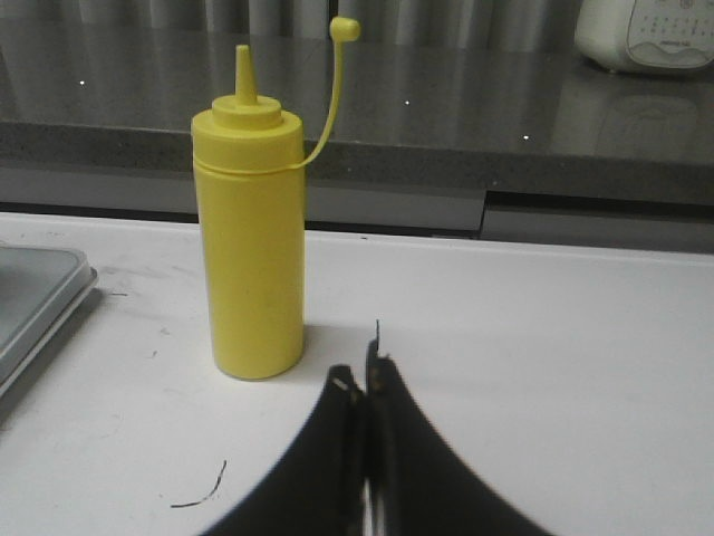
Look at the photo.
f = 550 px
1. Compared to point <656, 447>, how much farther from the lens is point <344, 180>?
198 mm.
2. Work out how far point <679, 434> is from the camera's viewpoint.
337 mm.
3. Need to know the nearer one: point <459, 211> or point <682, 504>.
Point <682, 504>.
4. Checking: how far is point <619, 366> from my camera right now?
392 mm.
